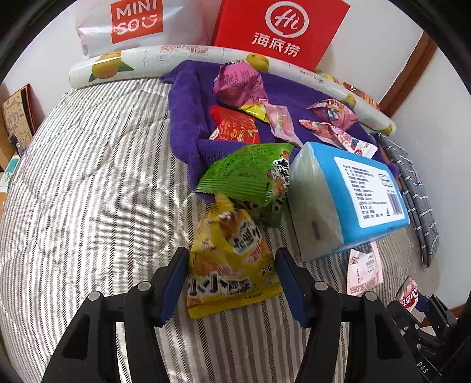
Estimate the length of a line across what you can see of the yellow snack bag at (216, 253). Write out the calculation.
True size ~ 4.8 cm
Edge pixels: (189, 261), (264, 240)
Apparent size = sqrt((264 - 189)**2 + (261 - 240)**2) = 78 px
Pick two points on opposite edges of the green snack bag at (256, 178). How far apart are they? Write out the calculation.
True size ~ 5.6 cm
Edge pixels: (210, 166), (287, 187)
Apparent size = sqrt((287 - 210)**2 + (187 - 166)**2) = 80 px
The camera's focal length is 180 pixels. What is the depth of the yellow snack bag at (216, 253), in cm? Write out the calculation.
Depth = focal length * true size / apparent size = 180 * 4.8 / 78 = 11.1 cm
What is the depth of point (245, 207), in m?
0.116
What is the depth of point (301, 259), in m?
0.148
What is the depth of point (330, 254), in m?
0.129
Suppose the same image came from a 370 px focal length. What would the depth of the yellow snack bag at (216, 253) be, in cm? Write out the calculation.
Depth = focal length * true size / apparent size = 370 * 4.8 / 78 = 22.8 cm
